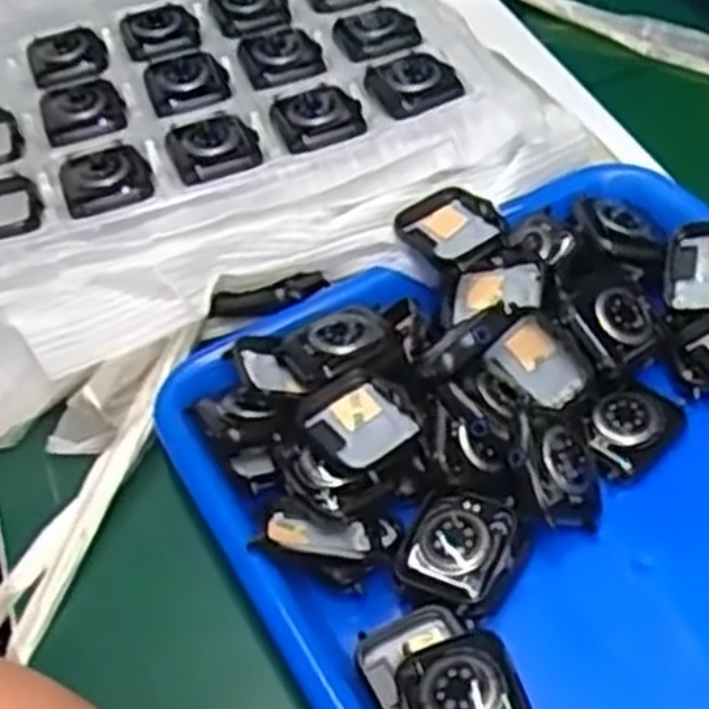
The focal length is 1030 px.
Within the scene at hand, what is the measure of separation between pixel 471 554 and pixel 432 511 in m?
0.025

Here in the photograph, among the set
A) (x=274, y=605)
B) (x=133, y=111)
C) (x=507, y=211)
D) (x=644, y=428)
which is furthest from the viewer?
(x=133, y=111)

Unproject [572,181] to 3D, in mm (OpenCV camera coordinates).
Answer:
(98, -78, 464)

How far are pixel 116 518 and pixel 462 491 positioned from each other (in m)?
0.143

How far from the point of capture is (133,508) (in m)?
0.419

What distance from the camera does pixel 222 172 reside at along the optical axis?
17.91 inches

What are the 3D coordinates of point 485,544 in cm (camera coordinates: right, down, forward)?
(4.5, 6.6, 35.3)

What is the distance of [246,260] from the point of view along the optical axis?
0.448 meters

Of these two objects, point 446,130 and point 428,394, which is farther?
point 446,130

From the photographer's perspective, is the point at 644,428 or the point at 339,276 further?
the point at 339,276

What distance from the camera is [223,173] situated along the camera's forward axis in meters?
0.454

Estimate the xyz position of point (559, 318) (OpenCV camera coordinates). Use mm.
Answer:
(80, -14, 399)

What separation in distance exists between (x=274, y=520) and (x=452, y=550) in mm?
69

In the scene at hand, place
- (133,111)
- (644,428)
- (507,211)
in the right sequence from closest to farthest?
(644,428) → (507,211) → (133,111)

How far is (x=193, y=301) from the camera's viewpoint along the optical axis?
43.2 cm

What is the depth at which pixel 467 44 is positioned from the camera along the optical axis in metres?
0.501

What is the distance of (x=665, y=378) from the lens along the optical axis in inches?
16.03

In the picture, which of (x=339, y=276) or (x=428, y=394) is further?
(x=339, y=276)

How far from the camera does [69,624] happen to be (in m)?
0.386

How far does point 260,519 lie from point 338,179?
0.523 ft

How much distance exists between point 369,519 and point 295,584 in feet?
0.131

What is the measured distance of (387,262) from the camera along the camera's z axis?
448mm

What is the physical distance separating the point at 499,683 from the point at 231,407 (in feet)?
0.510
